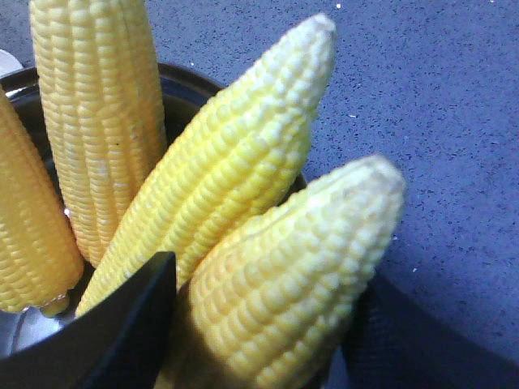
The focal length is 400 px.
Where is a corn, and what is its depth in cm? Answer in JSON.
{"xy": [94, 50], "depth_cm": 13.3}
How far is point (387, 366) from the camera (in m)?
0.081
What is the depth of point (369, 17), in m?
0.399
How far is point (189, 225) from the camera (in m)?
0.126
